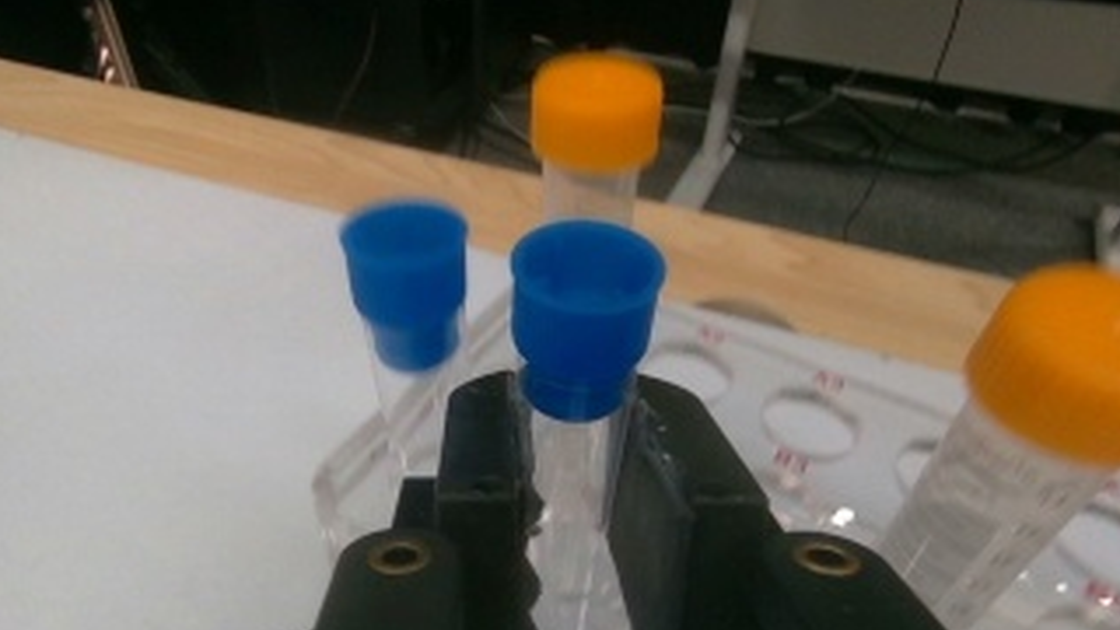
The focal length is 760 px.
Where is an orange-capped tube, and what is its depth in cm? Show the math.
Location: (1097, 369)
Opposite edges: (974, 351), (1098, 489)
Apparent size = √((1098 - 974)² + (489 - 351)²) = 186 px
Actual size ≈ 1.9 cm
Depth = focal length · actual size / apparent size = 760 · 1.9 / 186 = 7.8 cm
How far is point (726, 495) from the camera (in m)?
0.072
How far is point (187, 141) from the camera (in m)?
0.410
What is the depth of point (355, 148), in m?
0.404
